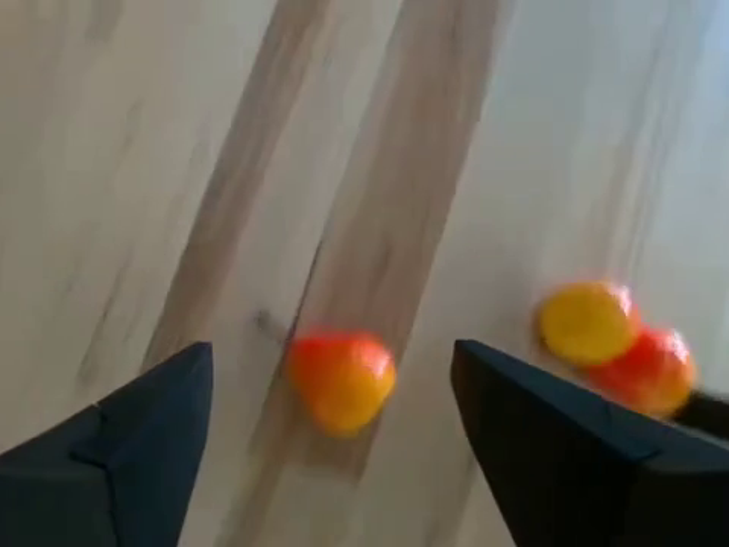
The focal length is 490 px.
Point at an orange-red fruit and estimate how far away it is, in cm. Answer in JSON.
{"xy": [647, 379], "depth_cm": 17.4}
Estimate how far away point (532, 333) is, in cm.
19.2
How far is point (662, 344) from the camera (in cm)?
17.6
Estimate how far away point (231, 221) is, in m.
0.173
